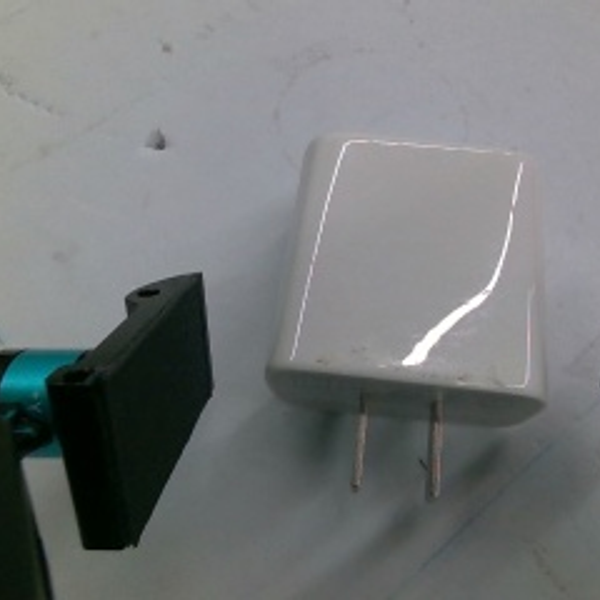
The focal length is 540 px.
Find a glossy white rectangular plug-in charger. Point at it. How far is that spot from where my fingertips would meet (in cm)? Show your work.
Where the fingertips would meet: at (406, 336), depth ≈ 11.4 cm
Glossy white rectangular plug-in charger: at (411, 283), depth ≈ 9.1 cm
Ahead = object depth − fingertip depth = 9.1 − 11.4 = -2.3 cm
Right of the fingertips ≈ -0.1 cm
Down from the fingertips ≈ -1.0 cm
Total distance = √(ahead² + right² + down²) = √((-2.3)² + (-0.1)² + (-1.0)²) = 2.5 cm
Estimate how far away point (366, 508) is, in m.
0.103
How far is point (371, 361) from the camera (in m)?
0.085
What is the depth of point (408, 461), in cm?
10.6
